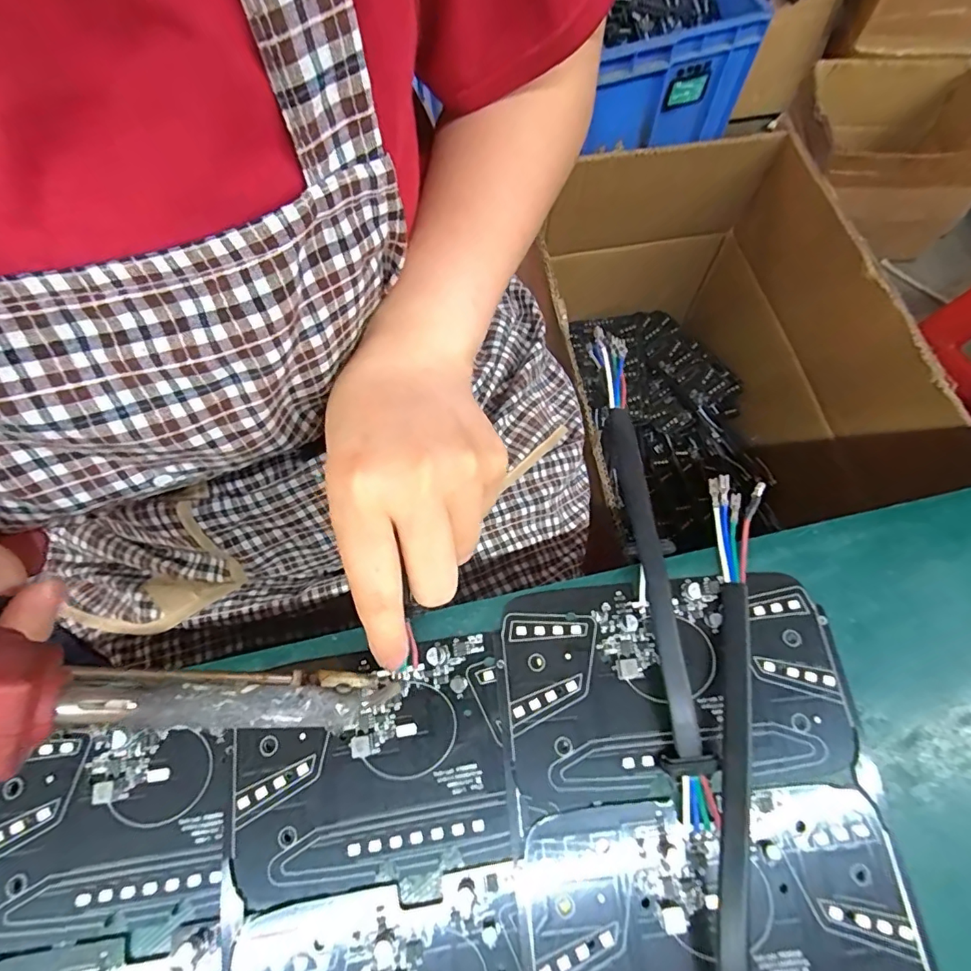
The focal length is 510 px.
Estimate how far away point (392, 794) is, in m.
0.190
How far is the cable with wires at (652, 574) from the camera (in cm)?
21.4
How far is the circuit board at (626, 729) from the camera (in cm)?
19.7
